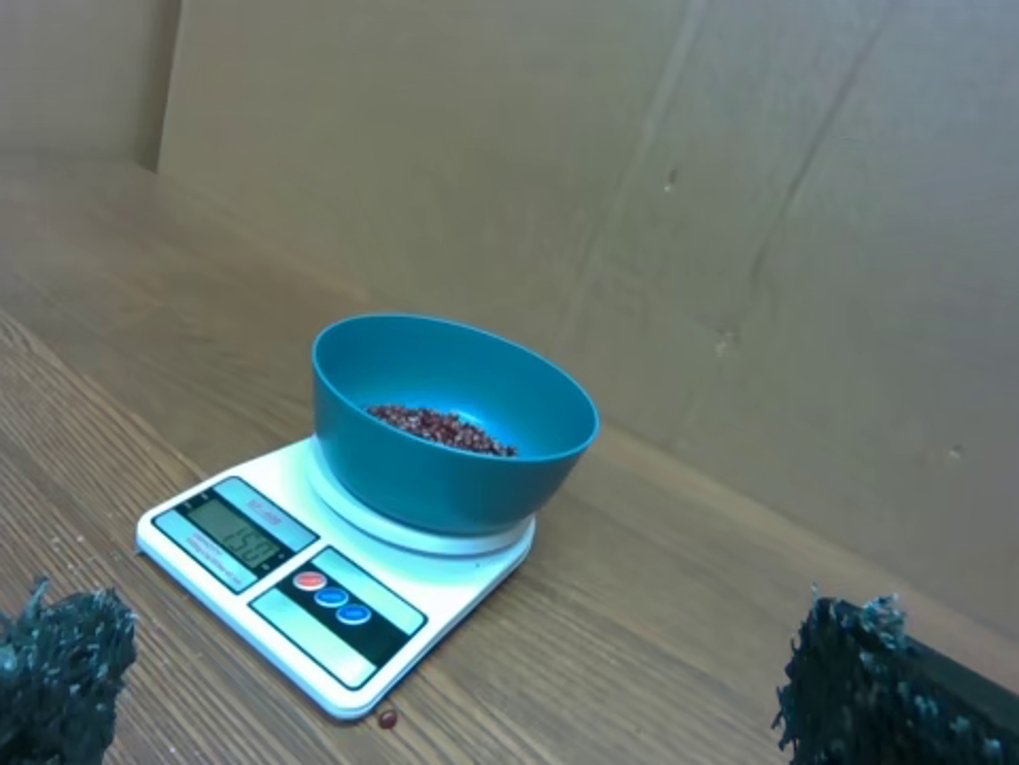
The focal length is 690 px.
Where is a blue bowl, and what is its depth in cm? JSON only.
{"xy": [391, 358], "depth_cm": 45.8}
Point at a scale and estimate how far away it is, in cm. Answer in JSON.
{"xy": [342, 587], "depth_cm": 33.8}
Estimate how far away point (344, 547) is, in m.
0.361
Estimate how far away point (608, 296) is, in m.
0.654
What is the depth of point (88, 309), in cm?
56.6
